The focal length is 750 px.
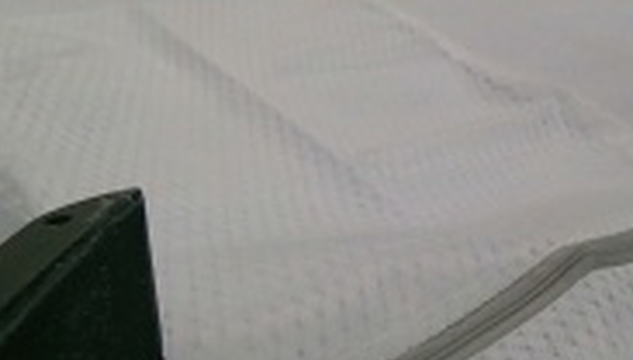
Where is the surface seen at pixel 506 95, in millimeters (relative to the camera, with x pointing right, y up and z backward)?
(104, 46, -398)

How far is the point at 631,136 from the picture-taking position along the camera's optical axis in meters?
0.38

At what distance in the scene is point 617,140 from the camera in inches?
14.48

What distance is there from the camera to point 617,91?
1.393 ft

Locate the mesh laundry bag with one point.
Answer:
(389, 244)

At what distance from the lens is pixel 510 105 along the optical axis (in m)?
0.39

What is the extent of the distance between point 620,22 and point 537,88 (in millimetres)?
167

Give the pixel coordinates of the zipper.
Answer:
(458, 354)

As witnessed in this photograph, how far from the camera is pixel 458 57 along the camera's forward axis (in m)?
0.44

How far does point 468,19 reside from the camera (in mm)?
494

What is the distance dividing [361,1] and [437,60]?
0.09 meters

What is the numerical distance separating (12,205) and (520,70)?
0.28 m

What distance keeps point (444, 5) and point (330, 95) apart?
17.7 centimetres

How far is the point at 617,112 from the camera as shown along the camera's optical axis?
1.313 feet

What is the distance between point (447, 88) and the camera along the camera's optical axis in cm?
40.0

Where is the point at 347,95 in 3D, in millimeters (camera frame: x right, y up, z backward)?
(17, 42, -380)
